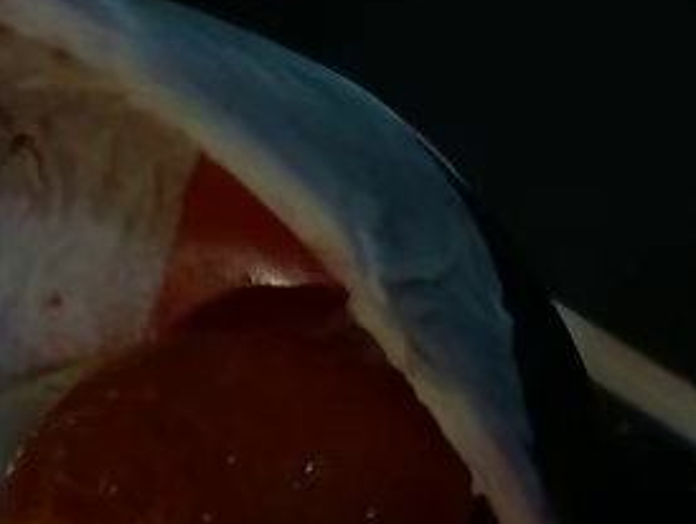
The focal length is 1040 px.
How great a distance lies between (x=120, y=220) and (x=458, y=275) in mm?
63

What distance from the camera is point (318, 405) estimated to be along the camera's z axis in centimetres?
10.5

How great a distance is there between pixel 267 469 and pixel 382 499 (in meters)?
0.013

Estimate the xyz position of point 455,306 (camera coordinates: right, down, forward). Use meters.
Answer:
(0.007, 0.003, 0.068)

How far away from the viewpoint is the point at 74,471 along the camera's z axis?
0.118m

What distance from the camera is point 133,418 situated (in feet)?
0.380

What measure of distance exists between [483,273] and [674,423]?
57.5 centimetres

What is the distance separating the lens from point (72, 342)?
138mm

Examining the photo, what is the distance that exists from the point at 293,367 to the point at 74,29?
0.158 ft

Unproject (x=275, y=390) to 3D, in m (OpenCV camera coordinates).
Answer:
(-0.007, 0.013, 0.107)

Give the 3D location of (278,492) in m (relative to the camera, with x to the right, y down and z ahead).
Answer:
(-0.007, 0.024, 0.106)

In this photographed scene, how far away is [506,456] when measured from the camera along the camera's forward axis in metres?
0.063

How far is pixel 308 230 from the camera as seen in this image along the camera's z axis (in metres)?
0.068

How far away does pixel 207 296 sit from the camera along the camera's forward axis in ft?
0.401

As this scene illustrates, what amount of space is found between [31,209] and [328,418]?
4.4cm

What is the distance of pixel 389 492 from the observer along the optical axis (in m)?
0.101

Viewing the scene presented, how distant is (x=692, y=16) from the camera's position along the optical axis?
1.880 ft
